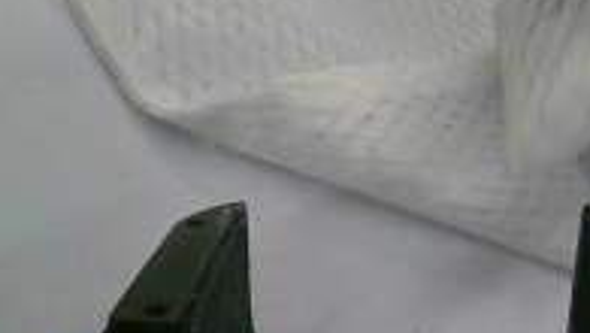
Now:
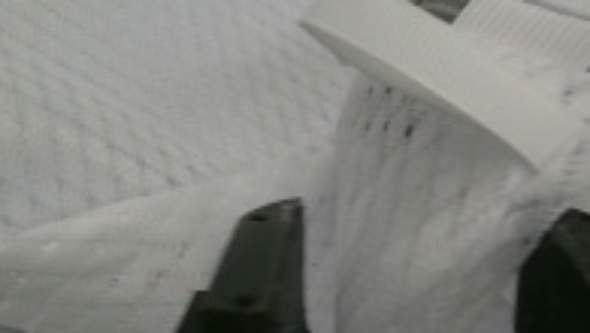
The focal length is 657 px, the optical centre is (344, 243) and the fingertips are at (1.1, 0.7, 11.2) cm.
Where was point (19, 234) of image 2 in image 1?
[254, 97]
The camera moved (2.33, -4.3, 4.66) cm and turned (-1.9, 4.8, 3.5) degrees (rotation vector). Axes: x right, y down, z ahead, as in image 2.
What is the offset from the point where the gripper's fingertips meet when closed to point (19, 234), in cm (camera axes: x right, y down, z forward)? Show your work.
Match in image 1: (254, 97)
Lens distortion: small
Without the rotation = (254, 97) rotated by (1.9, -4.8, -3.5) degrees = (187, 79)
Parallax in x = 187 - 19 = 168 px
Pixels from centre = 187 - 344 = -157 px
Depth = (focal length · move right - pixels from centre · move ahead) / parallax = (657 · 2.33 - (-157) · 4.66) / 168 = (1530.81 - (-731.62)) / 168 = 2262.43 / 168 = 13.5 cm
Right of the camera = (x - centre x) · depth / focal length = (19 - 344) · 13.5 / 657 = -6.7 cm
Down from the camera = (y - centre y) · depth / focal length = (234 - 243) · 13.5 / 657 = -0.2 cm
Offset = (right, down, depth) - fingertips = (-6.7, -0.2, 13.5) - (1.1, 0.7, 11.2) = (-7.8, -0.9, 2.3) cm
Between the fingers? no
